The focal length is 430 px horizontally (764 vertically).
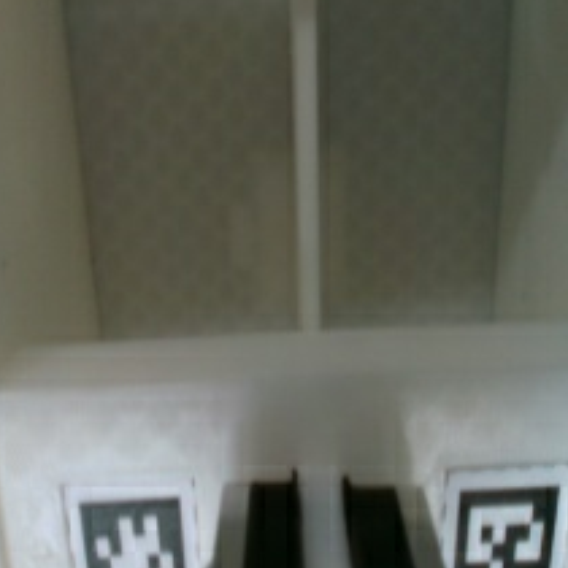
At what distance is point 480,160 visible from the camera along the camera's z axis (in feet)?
0.36

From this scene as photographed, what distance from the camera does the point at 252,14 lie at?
0.397 ft

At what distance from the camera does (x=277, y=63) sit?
121mm

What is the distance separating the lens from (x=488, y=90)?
0.11 meters

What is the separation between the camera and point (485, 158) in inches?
4.37

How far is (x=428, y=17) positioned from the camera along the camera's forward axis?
0.351 ft

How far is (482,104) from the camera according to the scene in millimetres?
109

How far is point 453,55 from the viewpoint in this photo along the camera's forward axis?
10.8 cm
